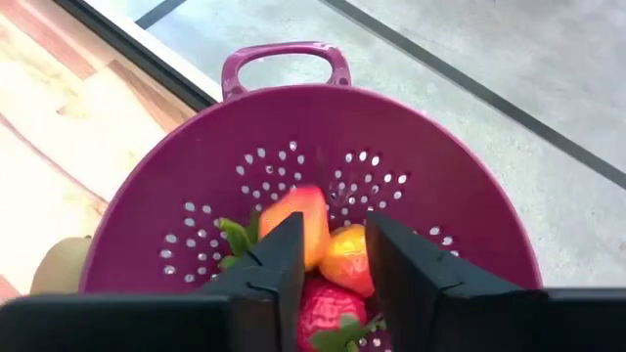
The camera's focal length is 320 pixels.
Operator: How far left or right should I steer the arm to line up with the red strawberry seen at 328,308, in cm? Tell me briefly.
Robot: About 0.3 centimetres to the left.
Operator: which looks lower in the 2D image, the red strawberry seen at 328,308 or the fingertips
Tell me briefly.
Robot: In the 2D image, the red strawberry seen at 328,308 appears lower than the fingertips.
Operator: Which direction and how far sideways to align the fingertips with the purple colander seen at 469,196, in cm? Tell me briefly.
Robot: It's 5.5 centimetres to the right.
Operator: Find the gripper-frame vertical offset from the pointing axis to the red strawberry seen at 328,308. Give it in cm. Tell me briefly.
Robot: I'd say 4.7 centimetres down.
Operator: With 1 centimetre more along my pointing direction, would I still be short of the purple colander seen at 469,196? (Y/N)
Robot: Y
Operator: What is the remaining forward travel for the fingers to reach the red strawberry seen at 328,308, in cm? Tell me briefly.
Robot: That'd be 1.2 centimetres.
